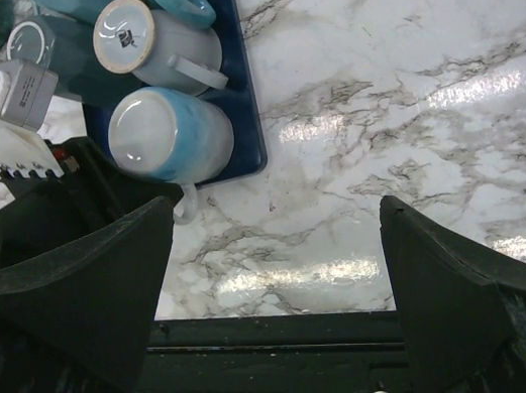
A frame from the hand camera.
If the mug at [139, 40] were pushed sideways toward the image's nearest edge, would it go right or left? Left
Could the gripper sweep through the whole right half of the photo and hit the mug? No
